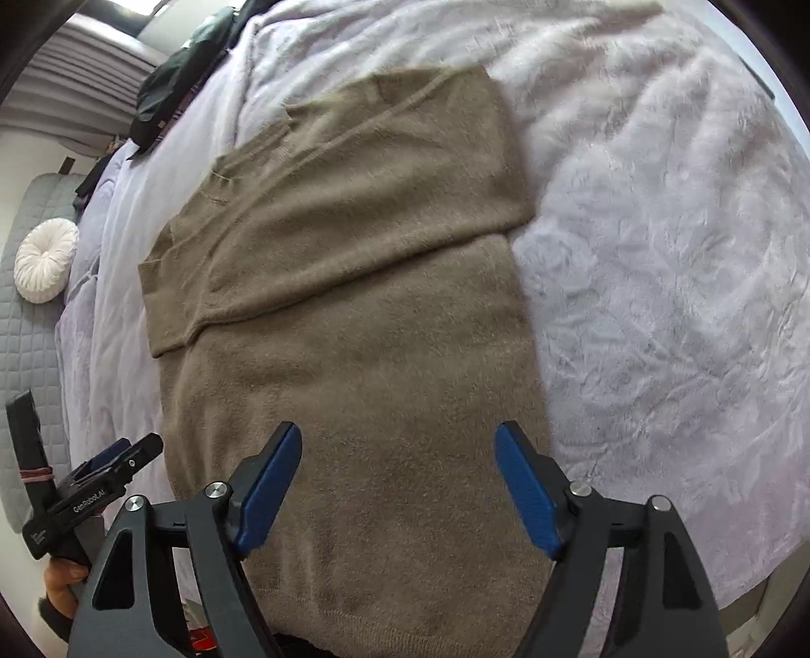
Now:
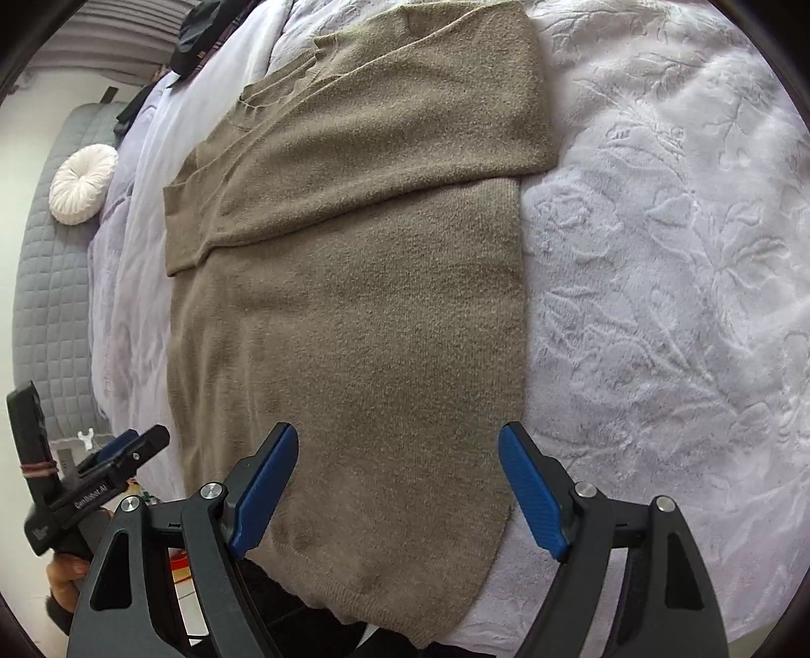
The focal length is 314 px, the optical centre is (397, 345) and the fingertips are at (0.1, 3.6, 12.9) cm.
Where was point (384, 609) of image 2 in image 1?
[455, 643]
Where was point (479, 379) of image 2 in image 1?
[506, 411]
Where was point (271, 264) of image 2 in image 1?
[274, 338]
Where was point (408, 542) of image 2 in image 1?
[466, 573]
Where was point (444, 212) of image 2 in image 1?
[448, 271]
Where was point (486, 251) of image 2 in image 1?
[492, 300]
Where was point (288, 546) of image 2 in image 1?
[336, 611]
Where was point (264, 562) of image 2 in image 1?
[310, 634]
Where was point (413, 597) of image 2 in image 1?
[483, 622]
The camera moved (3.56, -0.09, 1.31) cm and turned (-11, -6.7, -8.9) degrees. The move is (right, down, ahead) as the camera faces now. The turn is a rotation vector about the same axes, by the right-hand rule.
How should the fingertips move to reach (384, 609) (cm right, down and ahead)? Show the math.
Match in image 1: (455, 643)
Lens distortion: too large to triangulate
Estimated depth: about 16.1 cm
Right of the camera: about -0.9 cm
Down from the camera: about 18.5 cm
Offset = (right, down, depth) - fingertips = (-0.9, 18.5, 16.1) - (0.1, 3.6, 12.9) = (-1.0, 14.9, 3.2) cm
Between the fingers? no
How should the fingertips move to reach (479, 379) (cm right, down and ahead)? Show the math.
Match in image 1: (506, 411)
Lens distortion: small
Corrected for the turn = (506, 411) rotated by (11, 6.7, 8.9) degrees = (538, 371)
Disparity in x = 538 - 479 = 59 px
Pixels from centre = 538 - 397 = 141 px
Depth = (focal length * move right - pixels from centre * move ahead) / disparity = (314 * 3.56 - 141 * 1.31) / 59 = (1117.84 - 184.71) / 59 = 933.13 / 59 = 15.8 cm
Right of the camera = (x - centre x) * depth / focal length = (479 - 397) * 15.8 / 314 = 4.1 cm
Down from the camera = (y - centre y) * depth / focal length = (379 - 345) * 15.8 / 314 = 1.7 cm
Offset = (right, down, depth) - fingertips = (4.1, 1.7, 15.8) - (0.1, 3.6, 12.9) = (4.0, -1.9, 2.9) cm
Between the fingers? no
